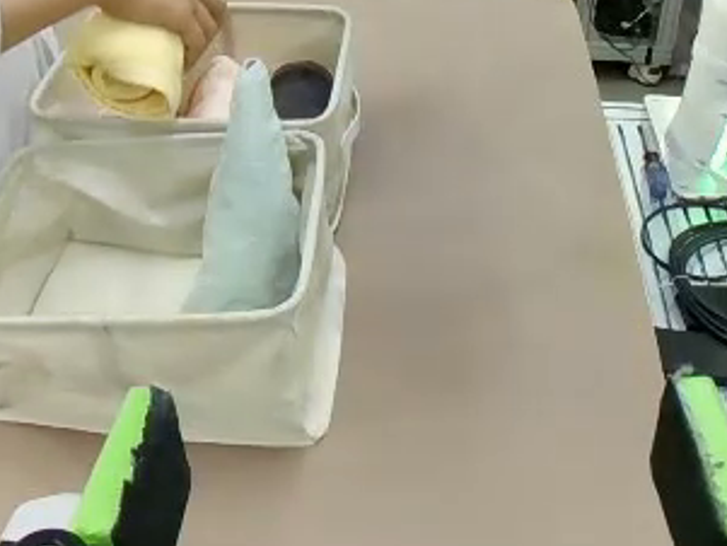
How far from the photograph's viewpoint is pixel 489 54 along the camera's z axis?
1.058 m

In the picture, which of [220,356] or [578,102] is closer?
[220,356]

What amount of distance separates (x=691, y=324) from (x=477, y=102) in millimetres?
349

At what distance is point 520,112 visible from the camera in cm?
96.0

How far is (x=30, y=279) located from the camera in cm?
74.7

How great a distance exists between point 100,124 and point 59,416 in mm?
252

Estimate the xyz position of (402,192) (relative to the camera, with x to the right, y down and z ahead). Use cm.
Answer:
(3.8, -8.0, 86.1)

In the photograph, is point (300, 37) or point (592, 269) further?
point (300, 37)

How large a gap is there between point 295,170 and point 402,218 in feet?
0.486

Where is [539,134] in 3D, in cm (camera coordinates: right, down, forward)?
(19.3, -15.0, 93.4)

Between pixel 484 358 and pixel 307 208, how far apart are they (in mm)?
187

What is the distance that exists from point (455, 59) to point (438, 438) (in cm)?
56.3

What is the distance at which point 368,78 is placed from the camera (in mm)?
1021

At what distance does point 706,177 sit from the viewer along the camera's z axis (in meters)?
1.082

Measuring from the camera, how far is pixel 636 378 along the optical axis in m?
0.683

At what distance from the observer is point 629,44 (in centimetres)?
261.0

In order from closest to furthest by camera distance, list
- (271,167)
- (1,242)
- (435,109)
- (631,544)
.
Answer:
1. (631,544)
2. (271,167)
3. (1,242)
4. (435,109)

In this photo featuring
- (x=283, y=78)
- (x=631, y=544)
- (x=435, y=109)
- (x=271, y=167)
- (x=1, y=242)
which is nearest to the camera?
(x=631, y=544)

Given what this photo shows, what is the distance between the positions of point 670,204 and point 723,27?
0.233 metres

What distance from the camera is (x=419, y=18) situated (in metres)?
1.131

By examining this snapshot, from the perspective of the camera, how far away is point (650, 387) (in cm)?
67.5

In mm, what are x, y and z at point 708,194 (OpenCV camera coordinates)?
(444, -94, 1063)

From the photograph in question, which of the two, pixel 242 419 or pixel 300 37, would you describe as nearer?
pixel 242 419
